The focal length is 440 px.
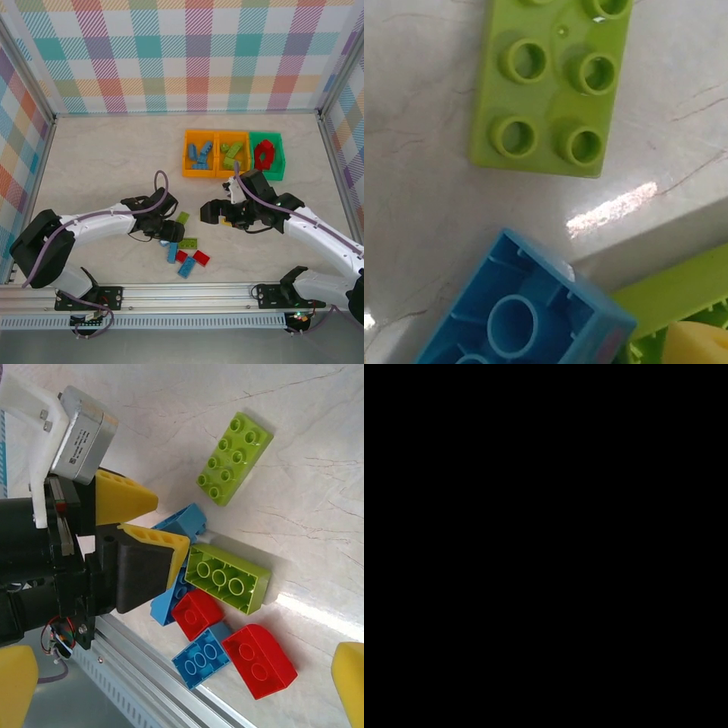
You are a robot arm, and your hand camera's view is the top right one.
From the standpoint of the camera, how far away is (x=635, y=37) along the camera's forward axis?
11.3 cm

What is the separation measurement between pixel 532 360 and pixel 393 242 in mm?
41

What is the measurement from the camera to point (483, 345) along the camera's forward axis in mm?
101

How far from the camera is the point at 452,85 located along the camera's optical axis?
0.099 meters

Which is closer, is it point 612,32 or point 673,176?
point 612,32

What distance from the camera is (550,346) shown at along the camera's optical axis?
9.1cm

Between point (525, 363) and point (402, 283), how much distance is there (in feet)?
0.116

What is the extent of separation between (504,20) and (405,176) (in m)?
0.041

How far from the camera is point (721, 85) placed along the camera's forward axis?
0.125 metres

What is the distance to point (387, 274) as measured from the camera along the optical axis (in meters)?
0.103

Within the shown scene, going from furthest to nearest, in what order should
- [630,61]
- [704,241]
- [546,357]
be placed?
[704,241] → [630,61] → [546,357]

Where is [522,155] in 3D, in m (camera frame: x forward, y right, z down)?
(0.096, -0.005, -0.006)

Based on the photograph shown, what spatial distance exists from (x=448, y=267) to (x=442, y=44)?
0.053m

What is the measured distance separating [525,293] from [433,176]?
34 millimetres

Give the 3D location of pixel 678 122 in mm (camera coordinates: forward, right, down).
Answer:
(123, 36, -16)

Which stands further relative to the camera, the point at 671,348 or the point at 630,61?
the point at 630,61

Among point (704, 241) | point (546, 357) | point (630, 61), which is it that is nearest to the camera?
point (546, 357)

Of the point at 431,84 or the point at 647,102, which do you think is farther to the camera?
the point at 647,102

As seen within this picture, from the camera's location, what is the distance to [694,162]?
0.128 m

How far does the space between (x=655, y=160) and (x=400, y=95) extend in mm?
69

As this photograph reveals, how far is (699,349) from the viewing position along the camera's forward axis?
8.0cm

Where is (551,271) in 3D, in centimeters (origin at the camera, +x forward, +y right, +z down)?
(9.2, 0.1, 1.8)

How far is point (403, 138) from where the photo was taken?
9.8 cm
